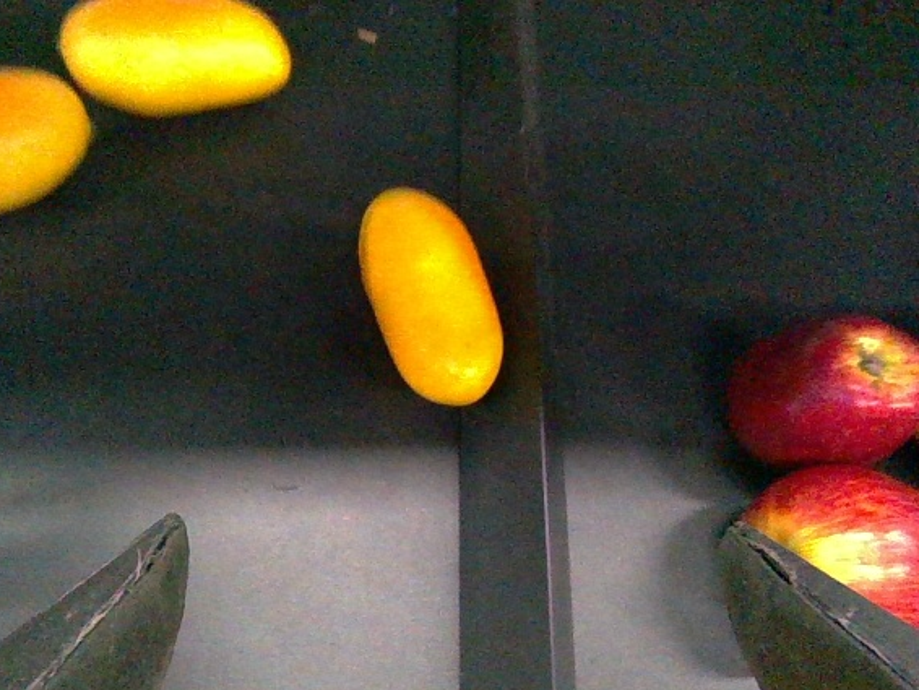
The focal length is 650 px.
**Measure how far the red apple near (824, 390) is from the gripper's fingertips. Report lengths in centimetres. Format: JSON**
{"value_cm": 25.2}

